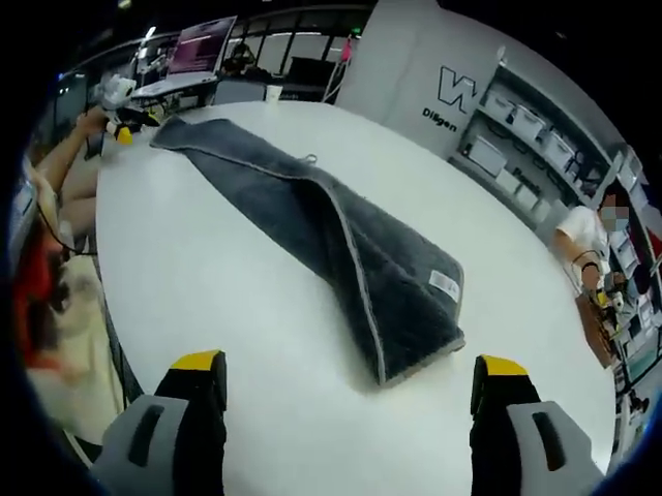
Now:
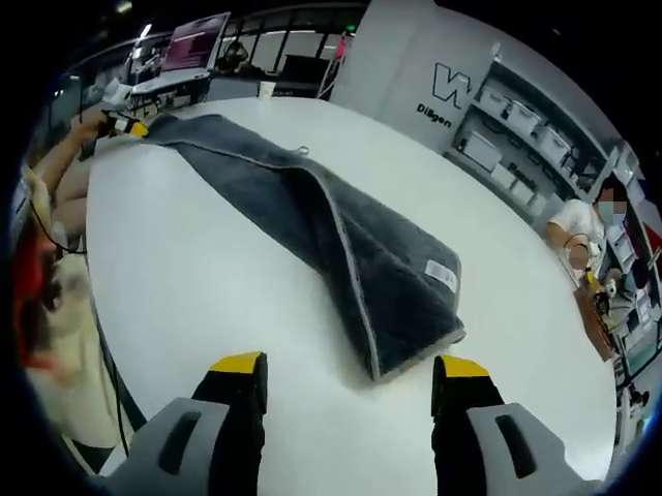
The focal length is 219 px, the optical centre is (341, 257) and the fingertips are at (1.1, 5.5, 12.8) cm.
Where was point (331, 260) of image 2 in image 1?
[339, 268]
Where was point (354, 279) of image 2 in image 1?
[363, 291]
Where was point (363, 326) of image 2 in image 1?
[371, 335]
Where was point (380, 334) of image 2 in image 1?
[387, 341]
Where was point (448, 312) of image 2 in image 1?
[449, 322]
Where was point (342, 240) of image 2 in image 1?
[352, 253]
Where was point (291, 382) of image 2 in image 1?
[300, 387]
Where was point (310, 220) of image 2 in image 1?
[320, 230]
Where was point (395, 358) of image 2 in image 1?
[401, 364]
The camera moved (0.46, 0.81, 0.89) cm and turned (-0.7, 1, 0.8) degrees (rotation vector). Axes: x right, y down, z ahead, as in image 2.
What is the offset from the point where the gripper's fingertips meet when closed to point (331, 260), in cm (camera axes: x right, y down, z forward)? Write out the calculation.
Match in image 1: (339, 268)
Lens distortion: small
Without the rotation = (339, 268) rotated by (0.7, -1, -0.8) degrees = (335, 265)
Shift in y = 265 - 260 = 5 px, too small to triangulate
Estimated depth ~ 21.0 cm
Right of the camera = (x - centre x) * depth / focal length = (331 - 341) * 21.0 / 219 = -1.0 cm
Down from the camera = (y - centre y) * depth / focal length = (260 - 257) * 21.0 / 219 = 0.3 cm
From the fingertips = (right, down, depth) - fingertips = (-1.0, 0.3, 21.0) - (1.1, 5.5, 12.8) = (-2.1, -5.2, 8.2) cm
Between the fingers? no
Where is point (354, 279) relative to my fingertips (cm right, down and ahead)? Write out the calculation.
Match in image 1: (363, 291)
Lens distortion: small
Without the rotation = (363, 291) rotated by (0.7, -1, -0.8) degrees = (360, 288)
Shift in y = 288 - 279 = 9 px, too small to triangulate
Estimated depth ~ 18.3 cm
Right of the camera = (x - centre x) * depth / focal length = (354 - 341) * 18.3 / 219 = 1.1 cm
Down from the camera = (y - centre y) * depth / focal length = (279 - 257) * 18.3 / 219 = 1.8 cm
From the fingertips = (right, down, depth) - fingertips = (1.1, 1.8, 18.3) - (1.1, 5.5, 12.8) = (0.0, -3.7, 5.5) cm
Between the fingers? no
